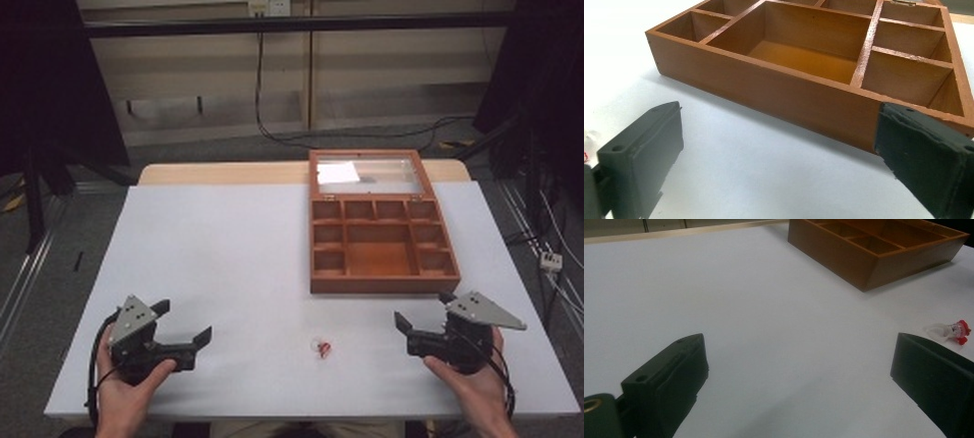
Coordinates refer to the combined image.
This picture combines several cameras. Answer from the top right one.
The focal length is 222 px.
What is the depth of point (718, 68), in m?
0.191
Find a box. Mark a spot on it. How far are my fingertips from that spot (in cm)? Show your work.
Where the fingertips would meet: at (775, 109), depth ≈ 11.2 cm
Box: at (787, 90), depth ≈ 16.9 cm
Ahead = object depth - fingertip depth = 16.9 - 11.2 = 5.7 cm
Right of the fingertips ≈ 1.3 cm
Down from the fingertips ≈ -1.1 cm
Total distance = √(ahead² + right² + down²) = √(5.7² + 1.3² + (-1.1)²) = 5.9 cm
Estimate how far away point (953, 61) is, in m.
0.164
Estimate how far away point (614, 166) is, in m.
0.059
